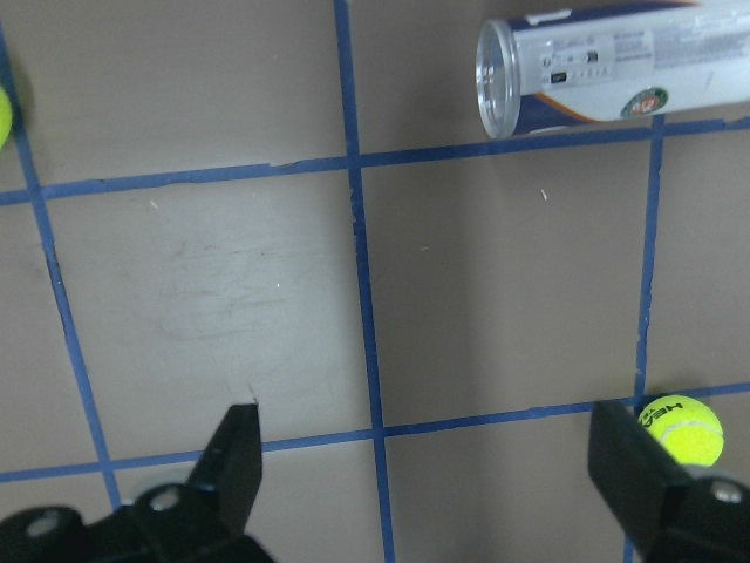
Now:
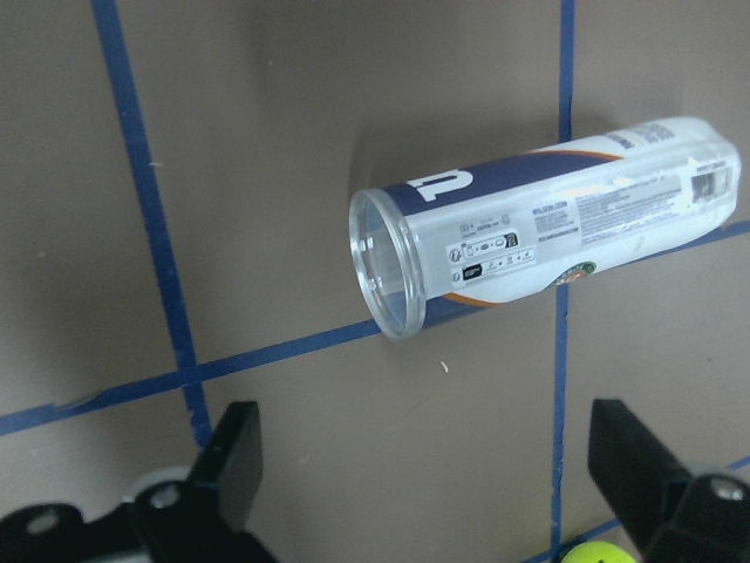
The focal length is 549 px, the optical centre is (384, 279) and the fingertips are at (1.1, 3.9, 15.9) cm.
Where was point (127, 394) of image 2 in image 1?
[313, 167]
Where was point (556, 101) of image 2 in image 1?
out of view
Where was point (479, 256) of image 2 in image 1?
[565, 66]
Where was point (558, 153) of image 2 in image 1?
[645, 2]
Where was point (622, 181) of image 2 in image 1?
[696, 21]
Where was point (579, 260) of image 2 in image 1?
[651, 85]
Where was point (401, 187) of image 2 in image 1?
[516, 20]
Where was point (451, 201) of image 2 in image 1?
[550, 25]
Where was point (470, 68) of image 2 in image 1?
out of view
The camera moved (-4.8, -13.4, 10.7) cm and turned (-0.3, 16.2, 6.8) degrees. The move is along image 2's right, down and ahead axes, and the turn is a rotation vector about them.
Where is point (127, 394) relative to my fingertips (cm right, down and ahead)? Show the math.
In image 1: (313, 167)
Lens distortion: small
With the camera's turn undone = (313, 167) rotated by (0.3, -16.2, -6.8) degrees = (130, 174)
Shift in y = 174 − 394 = -220 px
Pixels from centre = 174 − 279 = -105 px
Depth = (focal length × move down − pixels from centre × move ahead) / shift = (549 × (-13.4) − (-105) × 10.7) / (-220) = (-7356.6 − (-1123.5)) / (-220) = -6233.1 / (-220) = 28.3 cm
Right of the camera = (x − centre x) × depth / focal length = (127 − 384) × 28.3 / 549 = -13.2 cm
Down from the camera = (y − centre y) × depth / focal length = (394 − 279) × 28.3 / 549 = 5.9 cm
From the fingertips = (right, down, depth) − fingertips = (-13.2, 5.9, 28.3) − (1.1, 3.9, 15.9) = (-14.3, 2.0, 12.4) cm
Between the fingers? no
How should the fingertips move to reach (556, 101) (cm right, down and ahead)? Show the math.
In image 1: out of view, so can't triangulate
Depth ≈ 33.0 cm
Right of the camera = (x − centre x) × depth / focal length = (556 − 384) × 33.0 / 549 = 10.3 cm
Down from the camera = (y − centre y) × depth / focal length = (101 − 279) × 33.0 / 549 = -10.7 cm
From the fingertips = (right, down, depth) − fingertips = (10.3, -10.7, 33.0) − (1.1, 3.9, 15.9) = (9.2, -14.6, 17.1) cm
Between the fingers? no
